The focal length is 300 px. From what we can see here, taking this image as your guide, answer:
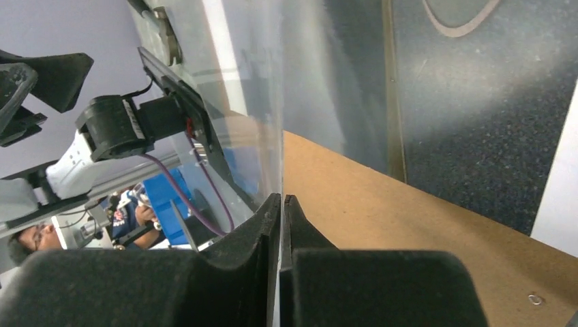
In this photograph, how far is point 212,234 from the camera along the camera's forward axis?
2.496 ft

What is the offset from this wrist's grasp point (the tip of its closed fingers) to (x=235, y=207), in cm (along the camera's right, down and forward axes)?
(-8.8, 5.3, 32.3)

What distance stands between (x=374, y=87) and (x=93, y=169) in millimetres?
511

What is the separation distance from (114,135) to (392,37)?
0.408 m

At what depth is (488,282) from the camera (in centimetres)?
12.6

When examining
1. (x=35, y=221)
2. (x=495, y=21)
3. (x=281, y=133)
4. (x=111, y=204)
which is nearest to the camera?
(x=495, y=21)

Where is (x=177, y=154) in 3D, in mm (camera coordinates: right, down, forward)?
(-327, -20, 825)

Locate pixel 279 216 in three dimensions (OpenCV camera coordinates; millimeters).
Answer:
(-6, 20, 112)

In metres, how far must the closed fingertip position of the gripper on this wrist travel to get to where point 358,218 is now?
0.064

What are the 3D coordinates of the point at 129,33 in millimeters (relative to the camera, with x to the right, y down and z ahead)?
(-362, -283, 641)

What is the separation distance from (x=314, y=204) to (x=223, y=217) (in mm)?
406

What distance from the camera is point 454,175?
12.0cm

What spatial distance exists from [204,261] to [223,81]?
0.295 m

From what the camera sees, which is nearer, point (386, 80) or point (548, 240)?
point (548, 240)

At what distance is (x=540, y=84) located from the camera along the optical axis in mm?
84

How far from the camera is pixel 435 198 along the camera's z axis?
0.132 m

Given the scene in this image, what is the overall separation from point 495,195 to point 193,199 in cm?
85.8

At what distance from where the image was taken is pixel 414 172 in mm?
137

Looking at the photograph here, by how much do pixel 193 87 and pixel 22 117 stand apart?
19.1cm

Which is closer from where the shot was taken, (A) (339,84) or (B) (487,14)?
(B) (487,14)

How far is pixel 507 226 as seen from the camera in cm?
10.9

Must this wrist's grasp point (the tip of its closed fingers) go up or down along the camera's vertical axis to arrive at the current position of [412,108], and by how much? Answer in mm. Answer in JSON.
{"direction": "up", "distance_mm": 41}

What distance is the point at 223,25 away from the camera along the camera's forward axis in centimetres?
24.3

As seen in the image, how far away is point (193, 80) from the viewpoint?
0.409m

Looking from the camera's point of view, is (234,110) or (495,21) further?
(234,110)

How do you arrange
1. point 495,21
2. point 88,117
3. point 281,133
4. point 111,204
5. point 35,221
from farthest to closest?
point 111,204 > point 35,221 > point 88,117 > point 281,133 > point 495,21

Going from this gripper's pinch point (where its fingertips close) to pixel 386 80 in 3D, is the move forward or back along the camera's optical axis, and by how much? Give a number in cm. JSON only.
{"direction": "back", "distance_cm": 1.9}
